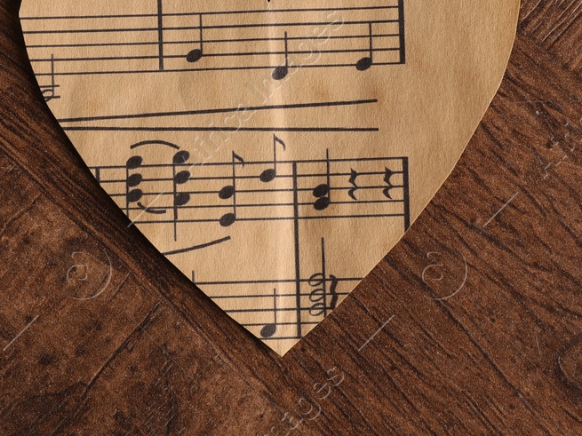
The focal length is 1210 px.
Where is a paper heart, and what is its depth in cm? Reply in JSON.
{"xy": [274, 91], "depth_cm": 16.2}
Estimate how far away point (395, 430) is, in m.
0.16
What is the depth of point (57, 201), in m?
0.16
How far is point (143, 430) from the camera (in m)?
0.16
